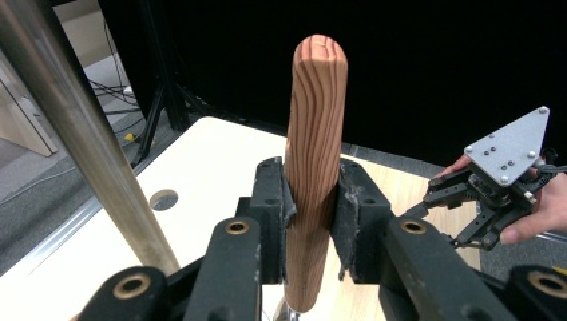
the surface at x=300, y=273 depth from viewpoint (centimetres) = 11.5
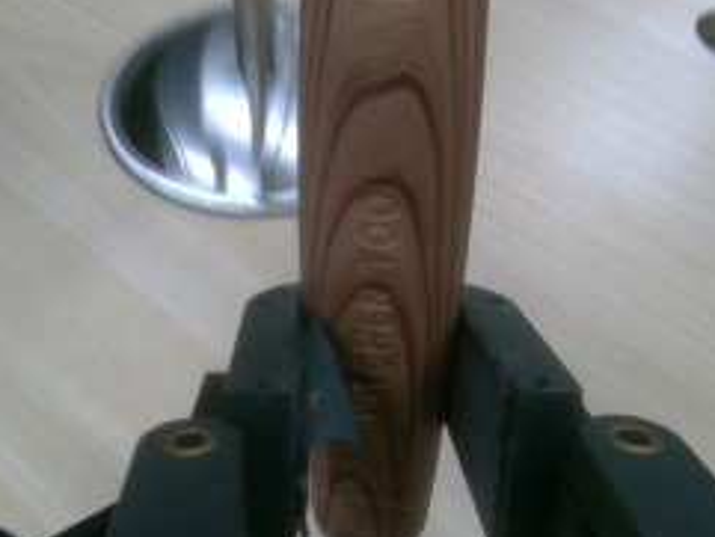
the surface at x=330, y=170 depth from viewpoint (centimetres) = 8.4
